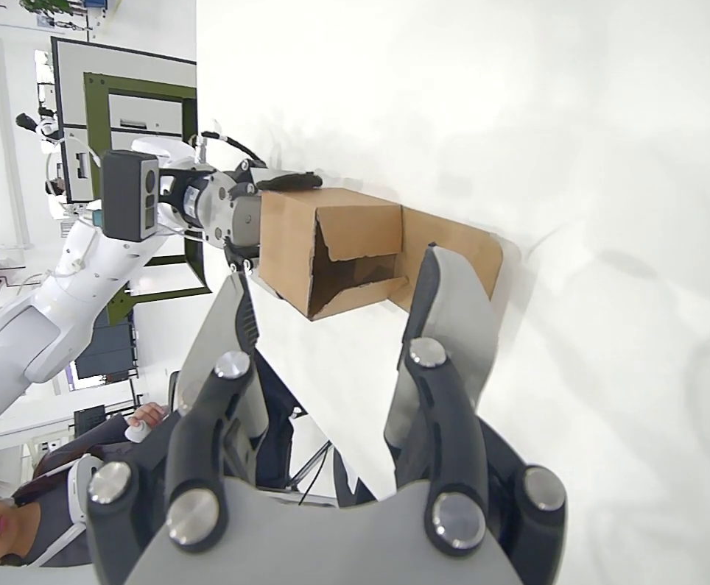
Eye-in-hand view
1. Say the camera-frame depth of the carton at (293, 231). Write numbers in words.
Twenty-six centimetres
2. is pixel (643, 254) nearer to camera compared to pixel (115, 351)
Yes
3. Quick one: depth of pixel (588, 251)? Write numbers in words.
Eighteen centimetres
